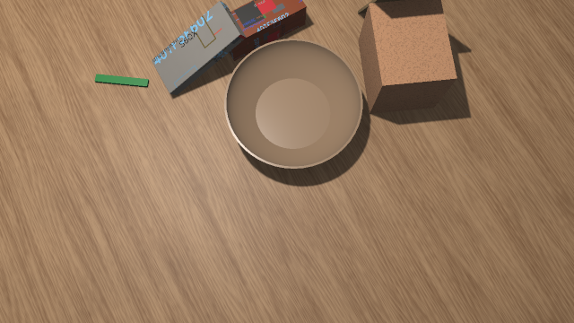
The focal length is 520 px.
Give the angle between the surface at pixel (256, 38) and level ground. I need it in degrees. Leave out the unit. 89
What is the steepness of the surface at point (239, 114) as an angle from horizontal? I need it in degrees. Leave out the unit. 46
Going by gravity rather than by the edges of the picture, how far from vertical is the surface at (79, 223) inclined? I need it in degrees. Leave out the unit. 90
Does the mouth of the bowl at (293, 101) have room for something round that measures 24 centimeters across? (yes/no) No
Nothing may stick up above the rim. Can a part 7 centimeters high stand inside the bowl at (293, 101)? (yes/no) No
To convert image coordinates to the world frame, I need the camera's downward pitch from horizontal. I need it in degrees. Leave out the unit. 75
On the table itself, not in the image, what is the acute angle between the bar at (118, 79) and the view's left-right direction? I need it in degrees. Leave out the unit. 6
